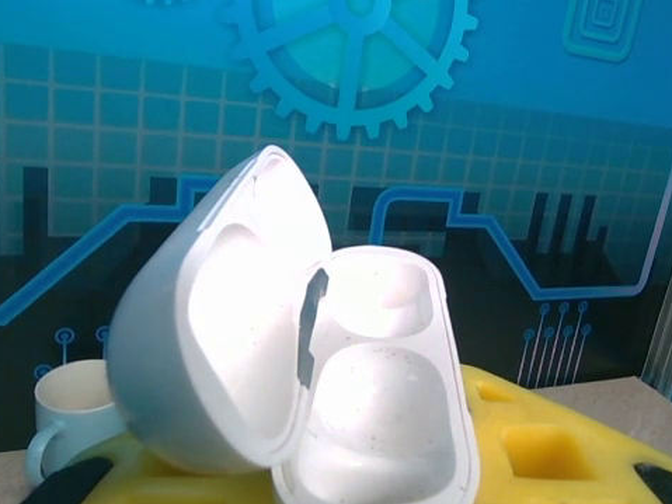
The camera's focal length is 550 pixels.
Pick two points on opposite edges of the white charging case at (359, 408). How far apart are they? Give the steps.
Physical size ≈ 4.1 cm
Edge pixels: (156, 254), (474, 496)
Size in the image = √((474 − 156)² + (496 − 254)²) = 400 px
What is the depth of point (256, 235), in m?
0.08
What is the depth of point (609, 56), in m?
0.71
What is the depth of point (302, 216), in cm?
9.2
